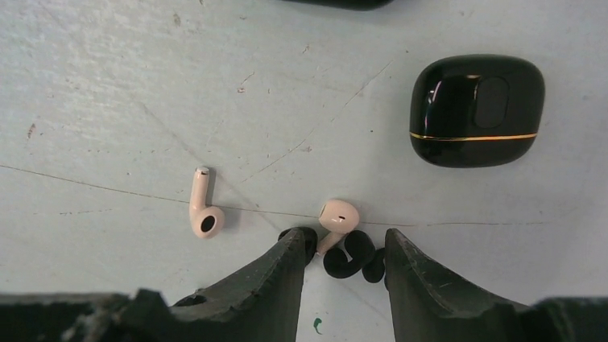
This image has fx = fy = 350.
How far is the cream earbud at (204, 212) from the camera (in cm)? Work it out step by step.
Physical span ≈ 2.6 cm
Edges: (193, 179), (213, 236)
Span in pixels = √((213 − 193)² + (236 − 179)²) = 60 px
Distance from the camera = focal length × physical span ÷ span in pixels = 350 × 2.6 ÷ 60 = 15.2 cm
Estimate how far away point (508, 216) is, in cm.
17.9
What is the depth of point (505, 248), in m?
0.187
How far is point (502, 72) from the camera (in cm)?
12.9
